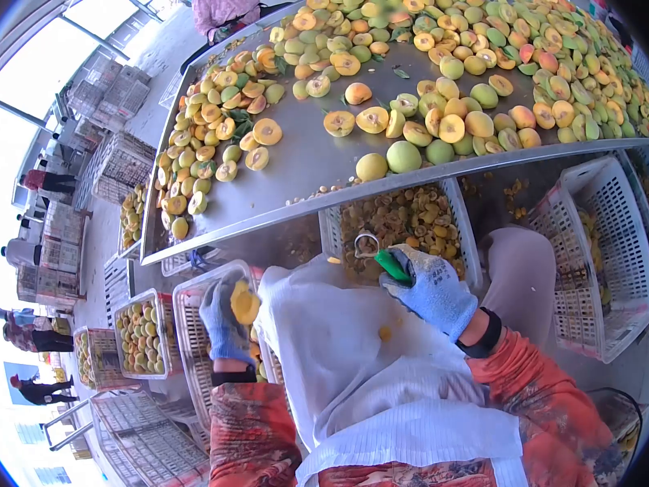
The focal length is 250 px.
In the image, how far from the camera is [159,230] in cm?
70.1

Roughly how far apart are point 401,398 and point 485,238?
566 millimetres

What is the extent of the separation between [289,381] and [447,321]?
0.283 metres

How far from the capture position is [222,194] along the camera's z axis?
24.68 inches

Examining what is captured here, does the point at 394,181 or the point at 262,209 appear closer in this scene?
the point at 394,181

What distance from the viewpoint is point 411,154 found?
42.4 centimetres

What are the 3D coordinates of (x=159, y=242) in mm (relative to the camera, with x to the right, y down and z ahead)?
(-549, -6, 698)

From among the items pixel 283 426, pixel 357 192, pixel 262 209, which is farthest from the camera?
pixel 262 209

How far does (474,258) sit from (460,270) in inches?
3.97

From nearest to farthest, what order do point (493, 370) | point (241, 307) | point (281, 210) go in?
point (493, 370)
point (241, 307)
point (281, 210)

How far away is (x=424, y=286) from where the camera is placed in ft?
0.872

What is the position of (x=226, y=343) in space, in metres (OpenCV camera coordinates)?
(-0.135, 0.138, 0.306)

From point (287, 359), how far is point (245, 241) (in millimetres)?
734

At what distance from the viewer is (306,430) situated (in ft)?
1.137

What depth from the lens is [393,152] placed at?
1.426 feet

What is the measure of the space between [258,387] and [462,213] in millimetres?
549

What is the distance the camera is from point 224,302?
0.331 metres

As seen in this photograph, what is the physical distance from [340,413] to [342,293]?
219 millimetres

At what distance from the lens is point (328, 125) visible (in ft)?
1.625

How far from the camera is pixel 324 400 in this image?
0.375m

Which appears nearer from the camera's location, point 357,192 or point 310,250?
point 357,192

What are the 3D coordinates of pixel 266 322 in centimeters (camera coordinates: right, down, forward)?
(-11.5, 15.6, 46.6)
